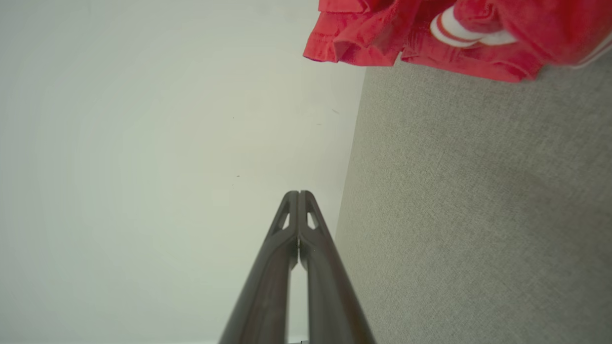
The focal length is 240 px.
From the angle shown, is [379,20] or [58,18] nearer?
[379,20]

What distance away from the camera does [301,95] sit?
0.534 m

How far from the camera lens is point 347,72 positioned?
0.515m

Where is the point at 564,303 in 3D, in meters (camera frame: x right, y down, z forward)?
(0.113, 0.057, 0.098)

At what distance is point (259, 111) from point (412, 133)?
0.400 metres

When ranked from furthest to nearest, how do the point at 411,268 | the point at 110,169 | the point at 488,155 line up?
the point at 110,169, the point at 411,268, the point at 488,155

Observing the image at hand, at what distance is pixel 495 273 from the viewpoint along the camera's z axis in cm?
13.2

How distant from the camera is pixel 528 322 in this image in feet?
0.373

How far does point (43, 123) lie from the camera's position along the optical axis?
49.4 centimetres

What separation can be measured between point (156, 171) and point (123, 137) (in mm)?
101

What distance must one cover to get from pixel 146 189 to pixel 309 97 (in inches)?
18.37

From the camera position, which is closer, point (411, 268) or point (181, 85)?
point (411, 268)

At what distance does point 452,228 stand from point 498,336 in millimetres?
64

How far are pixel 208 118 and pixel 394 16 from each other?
1.659 feet

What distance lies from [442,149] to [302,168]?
46.6 centimetres

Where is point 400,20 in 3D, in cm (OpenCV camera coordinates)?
(4.5, -7.2, 11.3)

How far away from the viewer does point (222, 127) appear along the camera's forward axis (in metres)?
0.554

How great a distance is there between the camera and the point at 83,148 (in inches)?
21.23

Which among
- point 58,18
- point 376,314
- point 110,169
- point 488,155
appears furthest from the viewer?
point 110,169

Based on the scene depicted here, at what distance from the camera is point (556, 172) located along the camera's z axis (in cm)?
10.3

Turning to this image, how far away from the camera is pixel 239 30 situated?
0.463 metres

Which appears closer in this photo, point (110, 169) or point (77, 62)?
point (77, 62)

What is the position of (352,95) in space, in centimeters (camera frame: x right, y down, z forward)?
(10.5, -17.0, 54.1)
